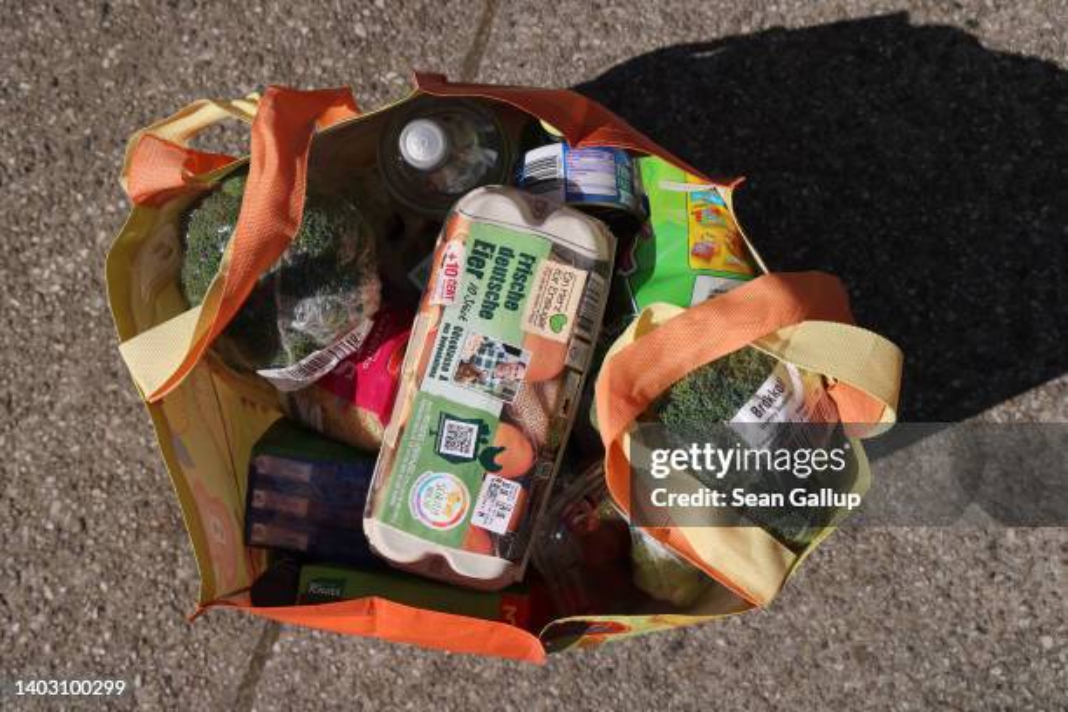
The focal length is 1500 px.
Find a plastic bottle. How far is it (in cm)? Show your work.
Location: (444, 152)
Edge pixels: (383, 173), (508, 131)
Apparent size = √((508 - 383)² + (173 - 131)²) = 132 px
True size ≈ 8.7 cm
Distance = focal length · true size / apparent size = 1500 · 8.7 / 132 = 98.9 cm
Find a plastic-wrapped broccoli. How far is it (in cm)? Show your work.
Location: (292, 288)
Edge pixels: (192, 208), (358, 342)
Apparent size = √((358 - 192)² + (342 - 208)²) = 213 px
True size ≈ 13.2 cm
Distance = focal length · true size / apparent size = 1500 · 13.2 / 213 = 93.0 cm
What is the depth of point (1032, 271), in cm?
110.3
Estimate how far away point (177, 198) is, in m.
0.959
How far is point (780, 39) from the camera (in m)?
1.122
